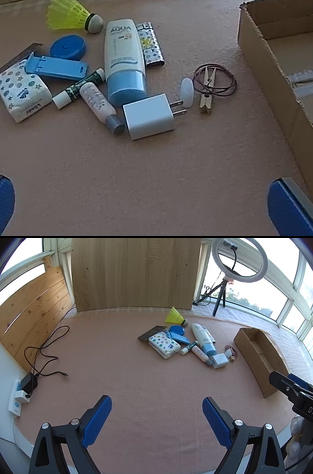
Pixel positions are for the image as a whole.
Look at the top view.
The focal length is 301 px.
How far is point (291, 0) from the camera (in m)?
0.328
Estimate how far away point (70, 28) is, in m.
0.443
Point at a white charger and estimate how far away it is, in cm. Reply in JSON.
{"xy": [151, 116], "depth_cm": 30.4}
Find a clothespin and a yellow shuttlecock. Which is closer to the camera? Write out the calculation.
Clothespin: at (206, 97), depth ≈ 33.2 cm
Yellow shuttlecock: at (68, 11), depth ≈ 42.4 cm
Depths: 33.2 < 42.4
Answer: clothespin
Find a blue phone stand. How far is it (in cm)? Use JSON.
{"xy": [56, 68], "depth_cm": 37.3}
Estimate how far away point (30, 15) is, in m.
0.497
